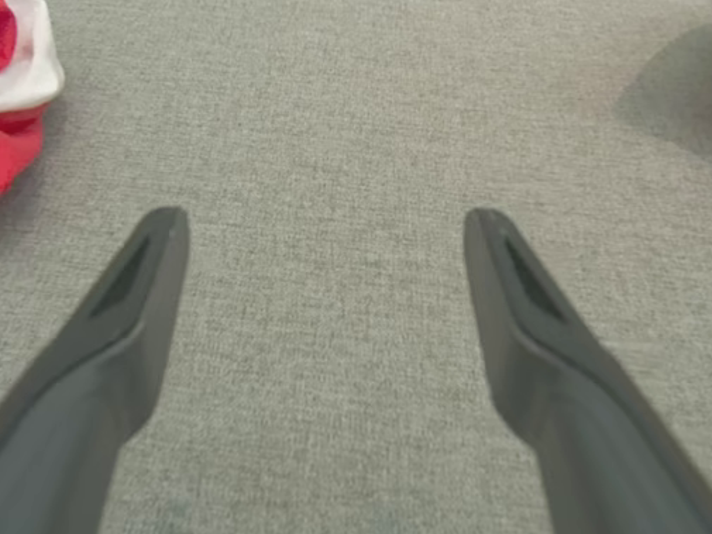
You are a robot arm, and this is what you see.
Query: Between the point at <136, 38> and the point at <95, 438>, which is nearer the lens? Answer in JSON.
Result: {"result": "point at <95, 438>"}
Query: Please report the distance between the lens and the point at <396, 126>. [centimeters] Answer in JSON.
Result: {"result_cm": 24}
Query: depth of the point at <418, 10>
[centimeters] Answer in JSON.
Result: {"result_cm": 30}
